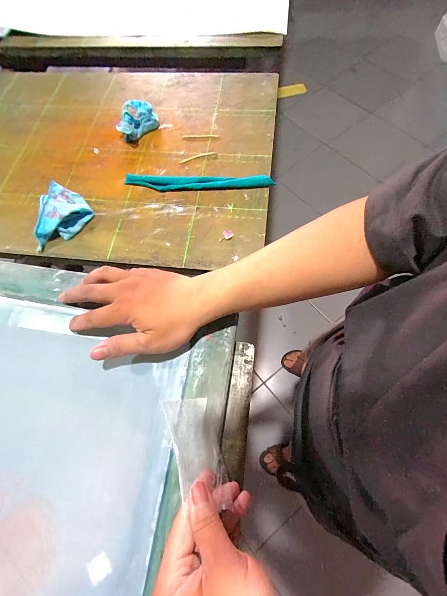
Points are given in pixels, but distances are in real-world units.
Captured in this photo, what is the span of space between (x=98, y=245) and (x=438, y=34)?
2.506 metres

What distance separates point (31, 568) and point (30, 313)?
0.702 feet

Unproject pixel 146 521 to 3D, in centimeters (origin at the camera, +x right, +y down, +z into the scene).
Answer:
(-6.2, 18.2, 22.6)

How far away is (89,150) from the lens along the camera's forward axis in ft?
1.441

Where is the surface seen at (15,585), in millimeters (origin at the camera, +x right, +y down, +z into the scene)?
(-156, 216, 209)

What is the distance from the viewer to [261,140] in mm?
426

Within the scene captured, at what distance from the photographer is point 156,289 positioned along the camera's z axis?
253mm

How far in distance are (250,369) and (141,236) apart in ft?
0.723

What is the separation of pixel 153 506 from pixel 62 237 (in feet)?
1.084

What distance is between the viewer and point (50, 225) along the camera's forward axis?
0.364m

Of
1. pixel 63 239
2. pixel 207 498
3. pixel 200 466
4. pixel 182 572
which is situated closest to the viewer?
pixel 182 572

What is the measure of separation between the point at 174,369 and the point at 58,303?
144 millimetres

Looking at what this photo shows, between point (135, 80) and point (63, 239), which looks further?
point (135, 80)

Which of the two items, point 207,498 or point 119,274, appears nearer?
point 207,498

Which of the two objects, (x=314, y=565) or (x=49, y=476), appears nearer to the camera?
(x=49, y=476)

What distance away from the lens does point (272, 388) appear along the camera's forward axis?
1.139 meters

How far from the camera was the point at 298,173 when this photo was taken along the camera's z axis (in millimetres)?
1711

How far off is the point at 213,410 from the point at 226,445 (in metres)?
0.041

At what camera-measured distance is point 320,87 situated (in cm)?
193.4

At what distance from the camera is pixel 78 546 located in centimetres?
21.9

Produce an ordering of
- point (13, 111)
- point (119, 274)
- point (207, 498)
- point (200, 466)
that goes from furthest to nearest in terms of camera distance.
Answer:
point (13, 111) > point (119, 274) > point (200, 466) > point (207, 498)

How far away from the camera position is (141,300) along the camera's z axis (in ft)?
0.815

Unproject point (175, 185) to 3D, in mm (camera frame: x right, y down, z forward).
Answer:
(-67, -158, 391)
